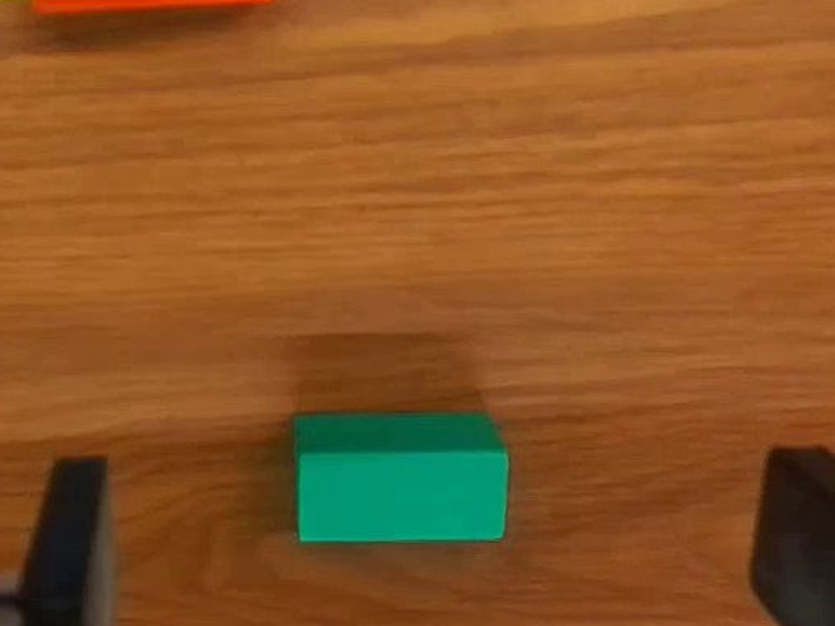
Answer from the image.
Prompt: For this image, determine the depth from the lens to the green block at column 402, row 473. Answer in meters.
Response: 0.350m.

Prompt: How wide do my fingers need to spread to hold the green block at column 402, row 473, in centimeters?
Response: 3.8cm.

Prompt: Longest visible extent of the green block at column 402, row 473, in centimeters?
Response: 6.1cm.

